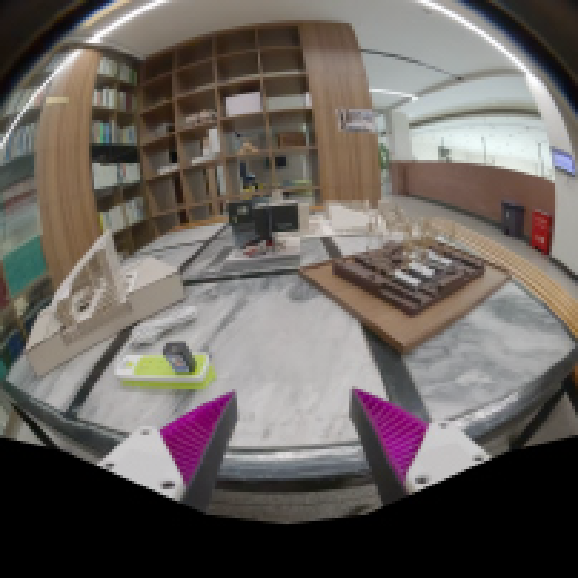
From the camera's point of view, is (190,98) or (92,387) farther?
(190,98)

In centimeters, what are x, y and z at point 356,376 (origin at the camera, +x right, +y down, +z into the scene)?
(10.5, 13.5, 36.3)

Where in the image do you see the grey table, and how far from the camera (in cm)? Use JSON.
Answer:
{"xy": [296, 364], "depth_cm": 40.4}

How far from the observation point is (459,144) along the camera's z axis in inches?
166.49

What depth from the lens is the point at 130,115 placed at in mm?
1990

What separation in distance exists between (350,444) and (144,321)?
58.3cm

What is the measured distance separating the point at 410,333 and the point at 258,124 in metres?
3.230

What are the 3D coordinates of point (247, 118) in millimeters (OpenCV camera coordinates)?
(-482, -2021, 2426)

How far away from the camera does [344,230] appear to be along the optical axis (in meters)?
1.155

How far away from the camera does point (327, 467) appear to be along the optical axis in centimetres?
23.3

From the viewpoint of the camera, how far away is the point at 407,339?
0.413 m

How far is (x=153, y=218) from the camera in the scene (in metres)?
2.831

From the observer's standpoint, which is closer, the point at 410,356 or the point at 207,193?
the point at 410,356

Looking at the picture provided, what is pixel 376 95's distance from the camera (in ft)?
15.663

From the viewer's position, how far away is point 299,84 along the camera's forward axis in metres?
2.324

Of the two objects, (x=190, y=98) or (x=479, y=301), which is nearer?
(x=479, y=301)

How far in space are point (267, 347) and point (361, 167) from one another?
2.750 meters

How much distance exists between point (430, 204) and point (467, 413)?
19.905ft
